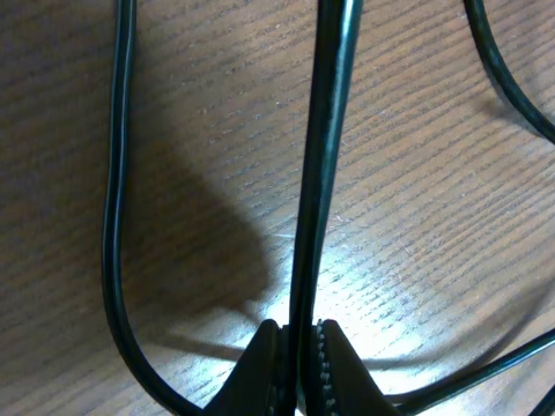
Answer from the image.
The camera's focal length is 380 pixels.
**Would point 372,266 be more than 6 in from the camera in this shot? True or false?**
false

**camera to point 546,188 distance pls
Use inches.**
5.4 in

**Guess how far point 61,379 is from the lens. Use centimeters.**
10.3 cm

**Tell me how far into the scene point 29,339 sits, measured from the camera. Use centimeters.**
10.0 cm

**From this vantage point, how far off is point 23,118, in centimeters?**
9.4 cm

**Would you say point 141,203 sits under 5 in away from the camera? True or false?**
true

